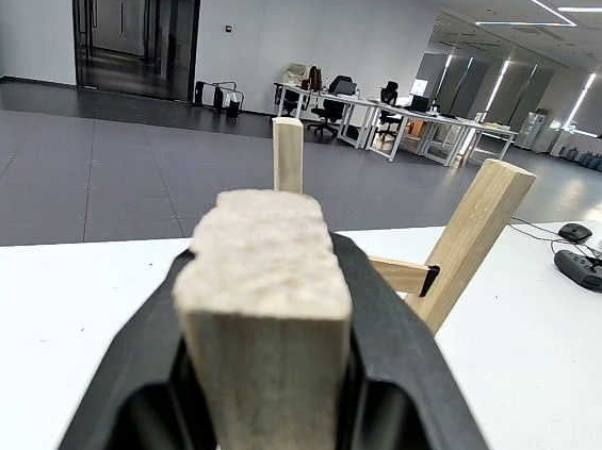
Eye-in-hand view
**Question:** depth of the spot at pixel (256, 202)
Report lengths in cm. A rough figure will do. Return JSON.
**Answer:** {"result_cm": 8}

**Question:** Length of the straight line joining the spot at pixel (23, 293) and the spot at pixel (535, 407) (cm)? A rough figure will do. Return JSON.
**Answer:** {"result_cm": 54}

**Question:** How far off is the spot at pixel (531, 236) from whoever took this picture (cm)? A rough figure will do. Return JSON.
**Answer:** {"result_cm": 85}

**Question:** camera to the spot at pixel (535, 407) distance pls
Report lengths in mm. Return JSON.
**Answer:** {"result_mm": 333}

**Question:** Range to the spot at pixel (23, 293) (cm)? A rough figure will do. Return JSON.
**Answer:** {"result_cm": 32}

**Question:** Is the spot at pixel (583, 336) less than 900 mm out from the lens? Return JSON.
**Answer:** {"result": true}

